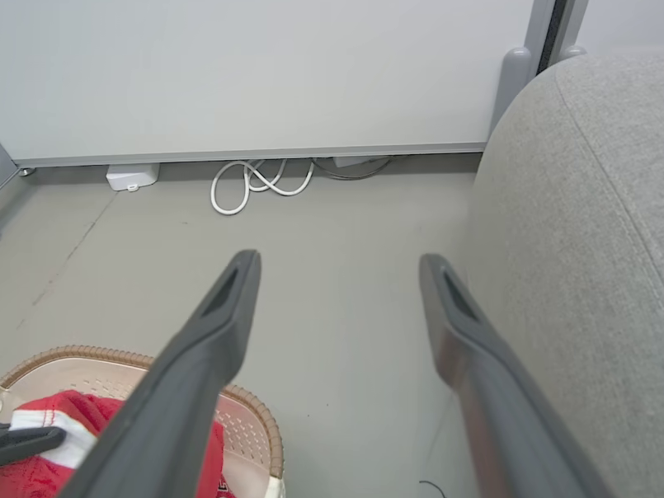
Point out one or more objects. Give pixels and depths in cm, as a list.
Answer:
- red clothing (38, 480): 20.6 cm
- basket (91, 354): 38.5 cm

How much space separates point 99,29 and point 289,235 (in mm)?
423

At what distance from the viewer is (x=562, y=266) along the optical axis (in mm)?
226

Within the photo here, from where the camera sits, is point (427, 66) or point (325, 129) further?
point (325, 129)

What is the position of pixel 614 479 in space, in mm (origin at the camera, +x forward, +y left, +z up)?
(158, -116, -95)

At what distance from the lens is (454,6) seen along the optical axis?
1.756 feet

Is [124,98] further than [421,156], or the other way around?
[421,156]

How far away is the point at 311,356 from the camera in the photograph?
0.531m

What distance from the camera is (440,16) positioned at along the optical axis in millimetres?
546

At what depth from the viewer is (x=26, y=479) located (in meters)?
0.206

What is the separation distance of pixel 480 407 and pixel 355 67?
62.2 centimetres

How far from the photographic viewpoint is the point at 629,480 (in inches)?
5.99

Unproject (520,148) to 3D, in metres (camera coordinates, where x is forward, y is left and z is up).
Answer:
(0.314, -0.150, 0.080)

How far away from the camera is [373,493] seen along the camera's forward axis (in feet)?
1.371

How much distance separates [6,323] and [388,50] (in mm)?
715

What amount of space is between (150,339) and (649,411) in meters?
0.572

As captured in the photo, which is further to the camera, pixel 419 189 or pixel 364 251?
pixel 419 189

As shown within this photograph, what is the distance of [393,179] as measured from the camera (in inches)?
30.14
